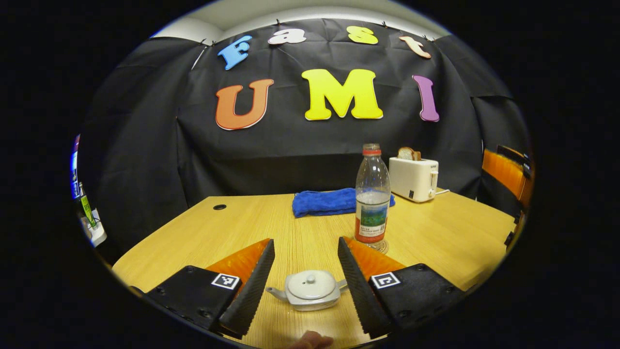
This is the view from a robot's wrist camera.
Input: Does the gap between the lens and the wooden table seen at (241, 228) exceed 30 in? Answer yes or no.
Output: No.
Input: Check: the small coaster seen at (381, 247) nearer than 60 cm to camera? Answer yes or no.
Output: Yes.
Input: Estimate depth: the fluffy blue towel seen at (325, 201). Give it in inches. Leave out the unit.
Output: 18.3
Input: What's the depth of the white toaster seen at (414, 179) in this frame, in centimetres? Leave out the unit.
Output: 42.8
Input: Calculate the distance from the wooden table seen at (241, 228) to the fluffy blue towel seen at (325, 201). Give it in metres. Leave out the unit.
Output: 0.258
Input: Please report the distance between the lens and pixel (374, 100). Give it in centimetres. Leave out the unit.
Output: 54.9
